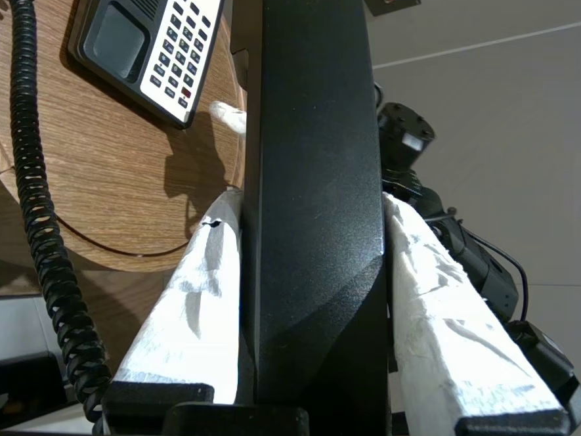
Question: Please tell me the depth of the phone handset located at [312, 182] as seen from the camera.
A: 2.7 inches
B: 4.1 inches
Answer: B

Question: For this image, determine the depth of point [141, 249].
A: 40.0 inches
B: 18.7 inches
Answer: B

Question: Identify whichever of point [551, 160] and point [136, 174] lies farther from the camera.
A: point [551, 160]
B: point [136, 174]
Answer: A

